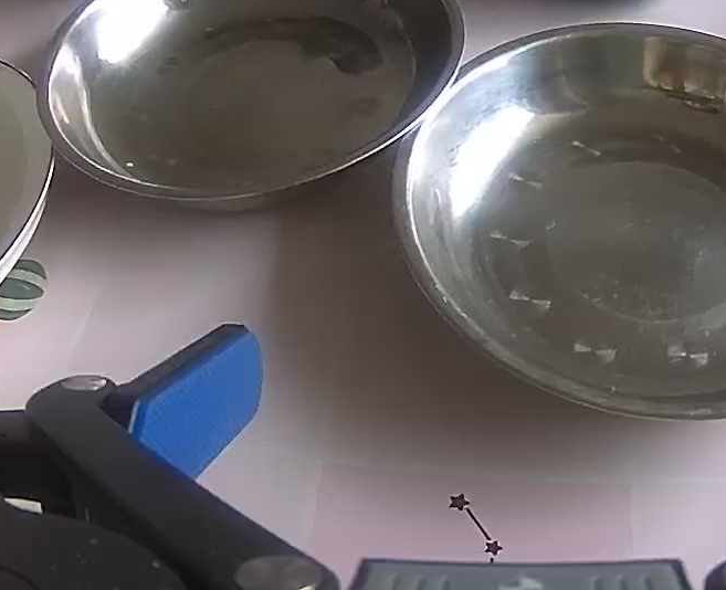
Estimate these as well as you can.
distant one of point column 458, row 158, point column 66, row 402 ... Point column 458, row 158
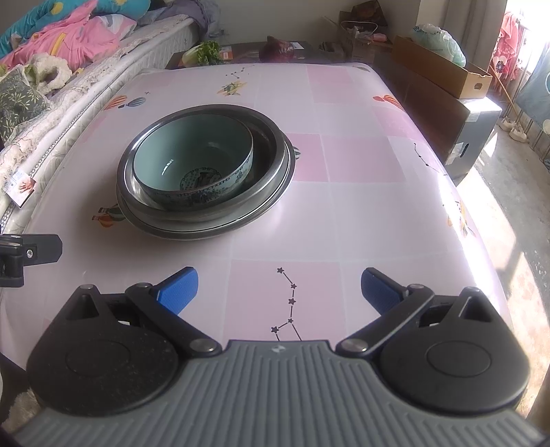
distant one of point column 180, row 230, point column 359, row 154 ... Point column 359, row 154
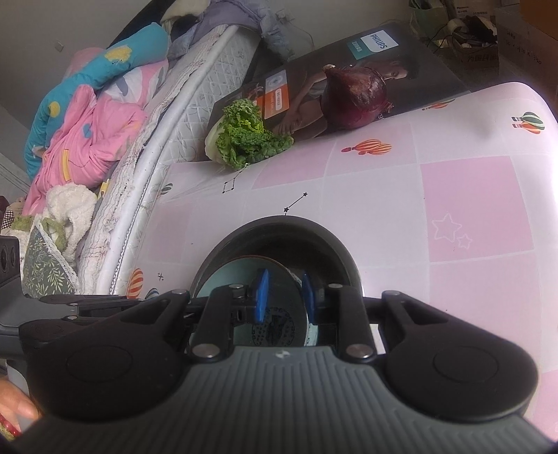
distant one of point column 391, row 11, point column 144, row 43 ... Point column 391, row 11
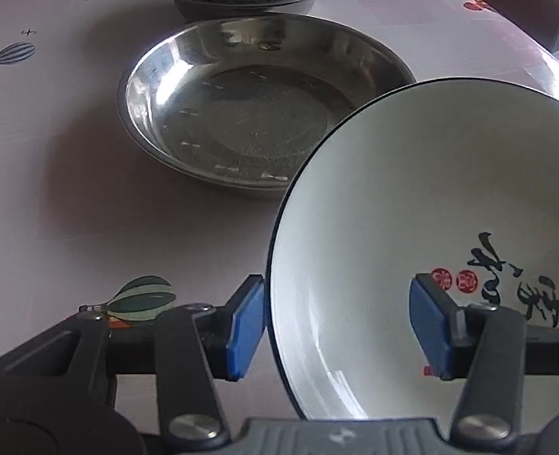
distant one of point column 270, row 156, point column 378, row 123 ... Point column 270, row 156
